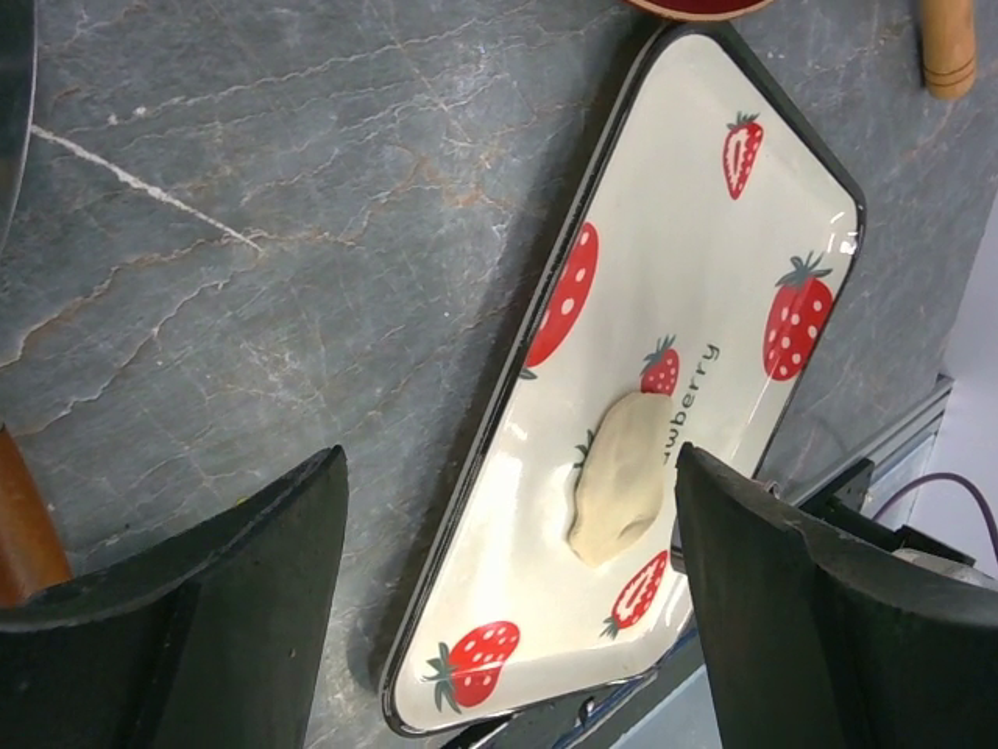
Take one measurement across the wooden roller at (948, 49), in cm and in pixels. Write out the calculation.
True span ~ 3.1 cm
Opposite edges: (924, 50), (975, 48)
Span in the image = sqrt((975 - 924)**2 + (50 - 48)**2) = 51 px
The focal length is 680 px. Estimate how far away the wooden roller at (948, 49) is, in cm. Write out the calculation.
Depth = focal length * true span / span in the image = 680 * 3.1 / 51 = 41.3 cm
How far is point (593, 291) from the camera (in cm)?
31.1
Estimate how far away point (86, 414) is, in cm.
19.2
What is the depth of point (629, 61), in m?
0.276
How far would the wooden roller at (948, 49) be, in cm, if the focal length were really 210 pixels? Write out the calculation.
Depth = focal length * true span / span in the image = 210 * 3.1 / 51 = 12.8 cm
